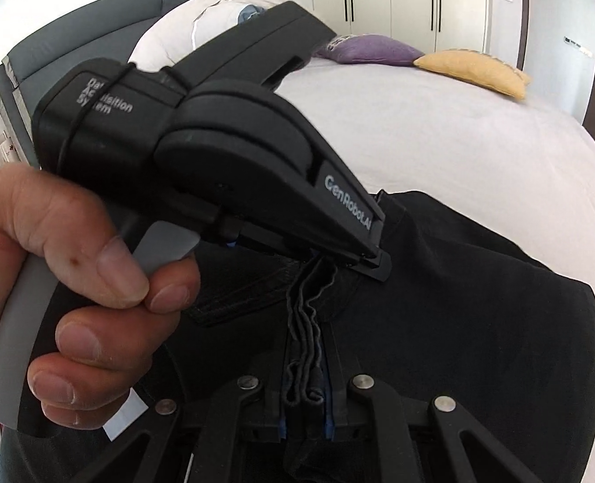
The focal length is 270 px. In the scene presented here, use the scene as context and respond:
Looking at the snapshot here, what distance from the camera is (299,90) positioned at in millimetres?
611

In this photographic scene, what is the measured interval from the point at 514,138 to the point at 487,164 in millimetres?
211

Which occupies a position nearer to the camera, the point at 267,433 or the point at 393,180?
the point at 267,433

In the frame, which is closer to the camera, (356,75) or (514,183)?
(514,183)

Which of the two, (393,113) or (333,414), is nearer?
(333,414)

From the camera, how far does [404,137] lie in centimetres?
39.2

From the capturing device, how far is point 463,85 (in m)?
0.664

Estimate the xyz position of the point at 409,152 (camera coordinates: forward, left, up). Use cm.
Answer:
(35.9, -16.3, 13.4)

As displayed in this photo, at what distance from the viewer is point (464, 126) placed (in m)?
0.432

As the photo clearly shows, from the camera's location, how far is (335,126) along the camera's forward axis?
16.98 inches

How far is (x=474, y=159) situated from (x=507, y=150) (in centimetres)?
12.4

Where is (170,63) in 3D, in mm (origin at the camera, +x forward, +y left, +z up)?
(566, 351, 502)

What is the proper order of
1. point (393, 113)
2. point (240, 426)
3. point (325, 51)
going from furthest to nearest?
point (325, 51) → point (393, 113) → point (240, 426)

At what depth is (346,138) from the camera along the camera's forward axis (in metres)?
0.396

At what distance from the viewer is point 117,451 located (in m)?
0.039

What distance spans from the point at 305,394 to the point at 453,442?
0.149ft

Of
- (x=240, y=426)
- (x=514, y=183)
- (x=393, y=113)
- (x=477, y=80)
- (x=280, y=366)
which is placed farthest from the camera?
(x=477, y=80)

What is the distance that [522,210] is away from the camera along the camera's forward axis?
262 millimetres

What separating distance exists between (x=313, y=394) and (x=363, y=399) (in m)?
0.015

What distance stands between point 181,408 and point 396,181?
1.045 ft

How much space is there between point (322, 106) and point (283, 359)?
20.89 inches

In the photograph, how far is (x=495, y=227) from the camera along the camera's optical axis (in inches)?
9.70

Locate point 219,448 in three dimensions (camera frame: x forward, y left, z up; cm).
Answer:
(4.5, 1.8, -4.6)
